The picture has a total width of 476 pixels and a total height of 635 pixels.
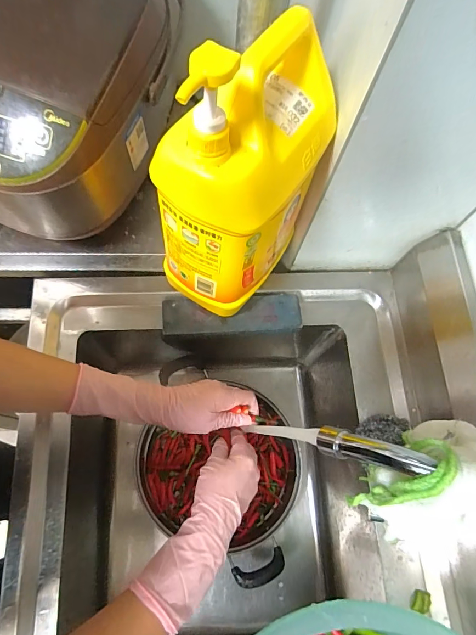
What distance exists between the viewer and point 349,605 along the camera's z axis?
1.110ft

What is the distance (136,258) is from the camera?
0.558m

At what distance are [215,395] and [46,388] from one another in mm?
182

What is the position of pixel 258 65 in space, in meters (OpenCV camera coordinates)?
(0.013, -0.193, 0.303)

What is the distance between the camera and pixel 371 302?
1.907 ft

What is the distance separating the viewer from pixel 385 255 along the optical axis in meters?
0.584

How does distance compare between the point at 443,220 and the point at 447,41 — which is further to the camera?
the point at 443,220

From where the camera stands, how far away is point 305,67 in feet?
1.169

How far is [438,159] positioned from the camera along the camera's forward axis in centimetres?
40.7

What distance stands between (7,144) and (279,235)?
30.2 centimetres

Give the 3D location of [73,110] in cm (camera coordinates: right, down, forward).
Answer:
(-16.9, -20.7, 37.3)

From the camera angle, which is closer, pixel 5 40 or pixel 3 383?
pixel 3 383

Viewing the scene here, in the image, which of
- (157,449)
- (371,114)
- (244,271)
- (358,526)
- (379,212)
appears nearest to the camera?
(371,114)

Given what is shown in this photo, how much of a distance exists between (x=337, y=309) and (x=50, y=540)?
52.4cm

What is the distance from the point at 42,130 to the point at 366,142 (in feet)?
1.065

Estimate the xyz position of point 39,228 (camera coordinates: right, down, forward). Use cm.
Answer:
(-26.4, -11.4, 46.5)

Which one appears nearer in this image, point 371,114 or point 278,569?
point 371,114

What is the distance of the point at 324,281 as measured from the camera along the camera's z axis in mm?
596

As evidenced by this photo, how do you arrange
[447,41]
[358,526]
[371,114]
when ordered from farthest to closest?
[358,526], [371,114], [447,41]

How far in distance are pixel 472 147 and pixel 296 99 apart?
0.182m

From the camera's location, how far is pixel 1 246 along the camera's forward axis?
54.8 centimetres

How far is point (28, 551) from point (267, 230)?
638mm

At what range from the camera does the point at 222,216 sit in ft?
1.101
